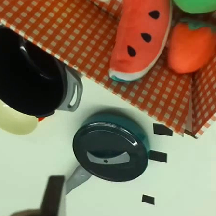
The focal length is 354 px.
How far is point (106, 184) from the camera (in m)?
0.607
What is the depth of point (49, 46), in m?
0.363
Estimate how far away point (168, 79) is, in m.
0.394
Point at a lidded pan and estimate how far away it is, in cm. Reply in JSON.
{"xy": [111, 147], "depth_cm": 50.2}
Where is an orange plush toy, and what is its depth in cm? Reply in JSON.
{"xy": [192, 47], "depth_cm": 35.9}
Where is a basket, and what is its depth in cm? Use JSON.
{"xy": [87, 40], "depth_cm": 38.5}
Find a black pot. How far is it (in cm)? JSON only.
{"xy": [22, 71], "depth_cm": 47.2}
